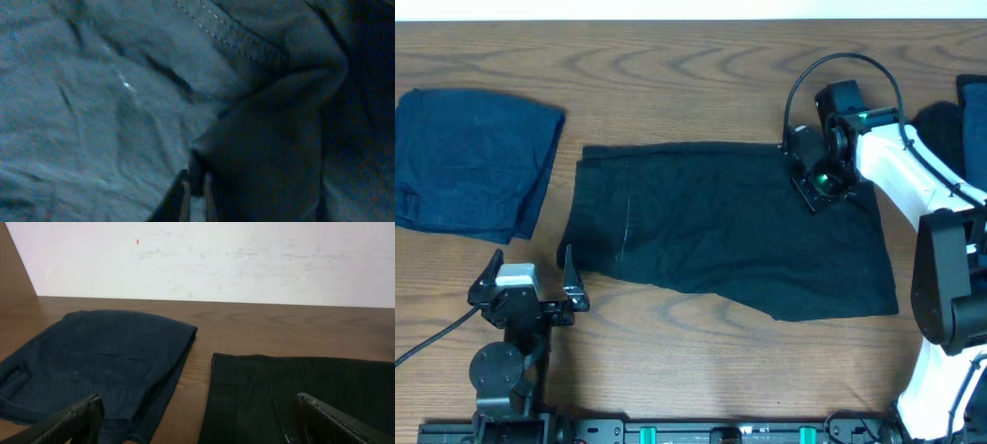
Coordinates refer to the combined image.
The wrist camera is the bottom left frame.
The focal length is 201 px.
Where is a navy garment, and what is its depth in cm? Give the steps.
Pixel: (98, 364)
Edges: (16, 351), (174, 391)
Span in the image = √((174 − 16)² + (391 − 351)²) = 163 px
Actual span ≈ 25.0 cm
Distance from the camera = focal length × actual span / span in the image = 201 × 25.0 / 163 = 30.8 cm
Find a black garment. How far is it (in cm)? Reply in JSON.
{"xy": [296, 388], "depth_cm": 30.9}
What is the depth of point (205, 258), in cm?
53.7
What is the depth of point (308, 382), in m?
0.319
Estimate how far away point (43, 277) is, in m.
0.594
